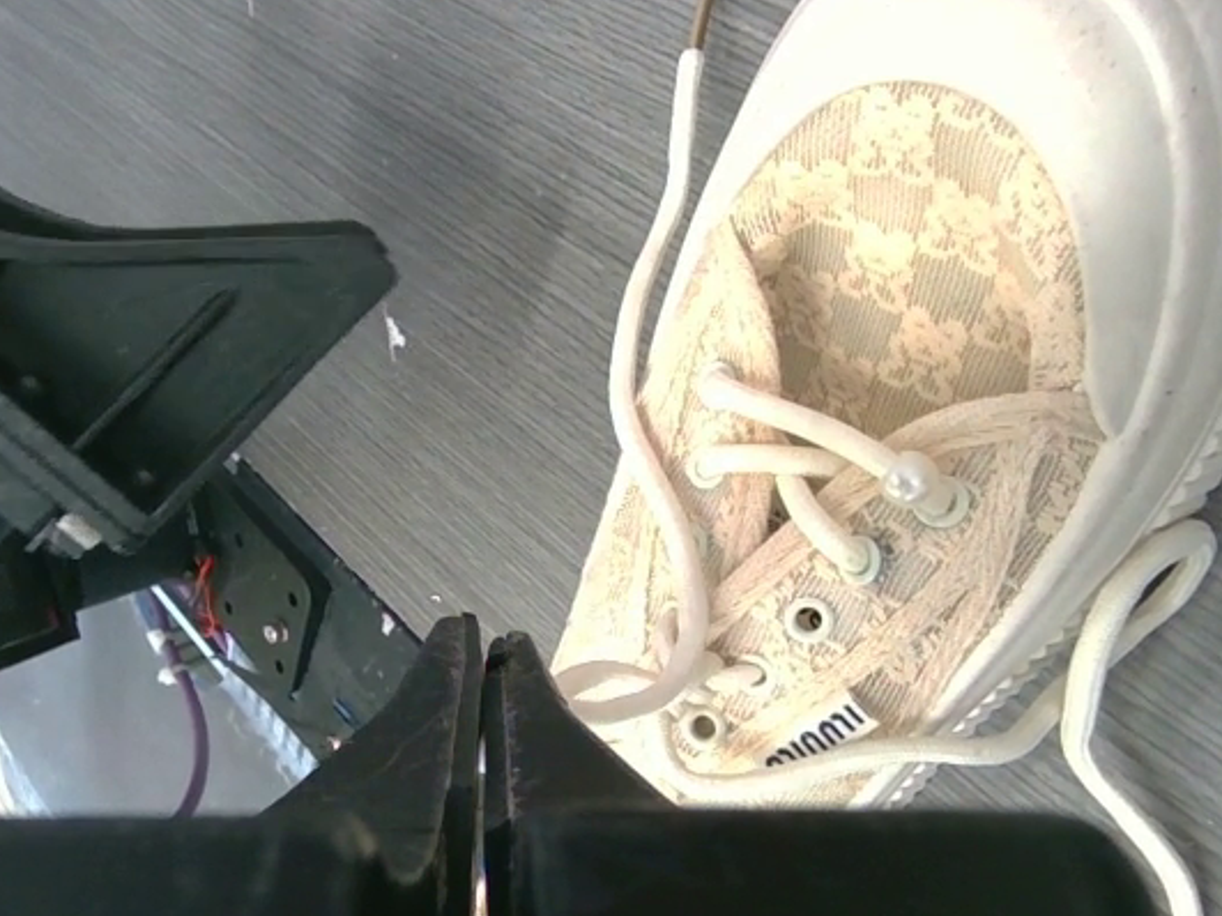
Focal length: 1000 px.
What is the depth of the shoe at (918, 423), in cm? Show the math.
Physical size ≈ 10.5 cm
Edge pixels: (609, 373), (1220, 473)
Size in pixels = √((1220 − 609)² + (473 − 373)²) = 619 px
Depth = focal length × physical size / size in pixels = 1000 × 10.5 / 619 = 17.0 cm
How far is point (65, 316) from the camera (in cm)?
20.8
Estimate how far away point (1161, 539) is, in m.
0.165
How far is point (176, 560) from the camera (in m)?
0.440
